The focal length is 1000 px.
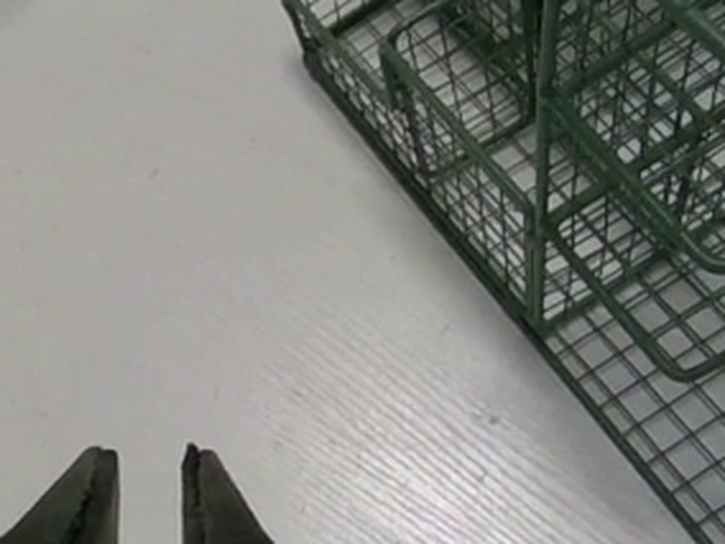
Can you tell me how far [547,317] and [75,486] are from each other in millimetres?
291

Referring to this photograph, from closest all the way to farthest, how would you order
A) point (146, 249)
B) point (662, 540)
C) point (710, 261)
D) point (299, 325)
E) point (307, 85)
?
point (710, 261) → point (662, 540) → point (299, 325) → point (146, 249) → point (307, 85)

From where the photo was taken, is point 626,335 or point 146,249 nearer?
point 626,335

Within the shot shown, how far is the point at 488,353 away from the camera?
0.392 m

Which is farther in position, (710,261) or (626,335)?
(626,335)

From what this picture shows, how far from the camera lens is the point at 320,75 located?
1.518 feet

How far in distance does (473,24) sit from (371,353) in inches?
6.16

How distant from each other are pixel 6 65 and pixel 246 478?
0.260 metres

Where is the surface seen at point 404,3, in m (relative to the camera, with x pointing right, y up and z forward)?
(0.017, 0.121, 0.476)

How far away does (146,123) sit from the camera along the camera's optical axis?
467 mm

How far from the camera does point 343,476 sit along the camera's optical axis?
1.233ft

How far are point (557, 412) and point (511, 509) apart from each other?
0.040 metres

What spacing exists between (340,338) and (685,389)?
0.414 feet

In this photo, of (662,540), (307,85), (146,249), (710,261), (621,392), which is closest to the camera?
(710,261)

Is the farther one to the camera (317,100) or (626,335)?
(317,100)

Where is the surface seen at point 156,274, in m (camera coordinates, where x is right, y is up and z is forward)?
(-0.089, -0.001, 0.428)

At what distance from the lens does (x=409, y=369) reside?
39.3 centimetres

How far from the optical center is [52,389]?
40.8 centimetres

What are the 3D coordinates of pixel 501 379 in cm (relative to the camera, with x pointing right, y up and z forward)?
(5.1, -4.1, 38.7)

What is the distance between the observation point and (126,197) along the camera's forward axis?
0.449 m

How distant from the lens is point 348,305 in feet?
1.345

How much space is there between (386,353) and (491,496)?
0.225 feet

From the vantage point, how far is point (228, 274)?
423mm
